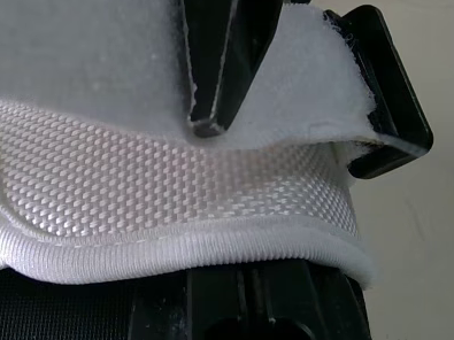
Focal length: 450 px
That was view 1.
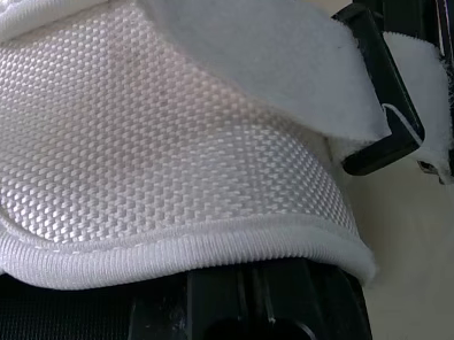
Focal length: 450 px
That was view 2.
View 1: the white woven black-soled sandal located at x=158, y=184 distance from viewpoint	7.2 centimeters.
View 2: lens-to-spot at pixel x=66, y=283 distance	6.4 centimeters.
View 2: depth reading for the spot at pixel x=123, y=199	6.4 centimeters.
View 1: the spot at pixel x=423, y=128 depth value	9.2 centimeters.
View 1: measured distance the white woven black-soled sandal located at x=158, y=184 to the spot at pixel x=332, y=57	4.2 centimeters.
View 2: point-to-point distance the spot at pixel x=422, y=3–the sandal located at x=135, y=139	7.2 centimeters.
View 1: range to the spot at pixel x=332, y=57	8.8 centimeters.
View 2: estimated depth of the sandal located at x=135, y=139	6.7 centimeters.
